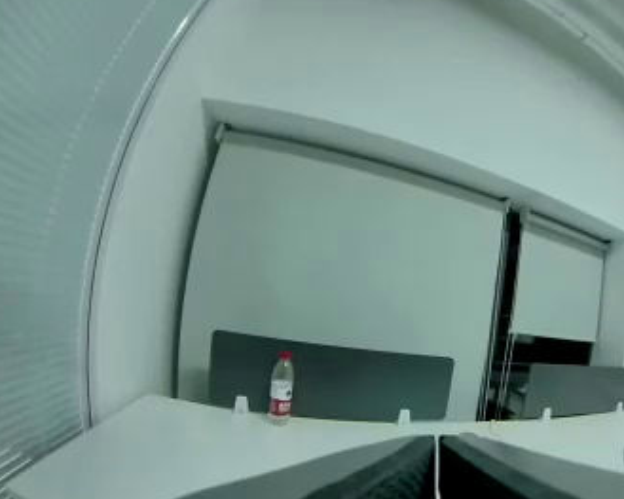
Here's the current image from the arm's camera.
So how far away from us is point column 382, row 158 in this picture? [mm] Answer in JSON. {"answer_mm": 1168}
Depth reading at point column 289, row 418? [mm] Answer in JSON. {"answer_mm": 861}
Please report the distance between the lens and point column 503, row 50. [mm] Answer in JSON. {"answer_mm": 1126}
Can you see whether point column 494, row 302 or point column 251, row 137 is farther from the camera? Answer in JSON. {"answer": "point column 251, row 137"}
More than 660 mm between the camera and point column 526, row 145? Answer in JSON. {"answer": true}
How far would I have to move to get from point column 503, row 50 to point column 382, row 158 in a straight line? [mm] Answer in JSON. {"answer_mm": 923}
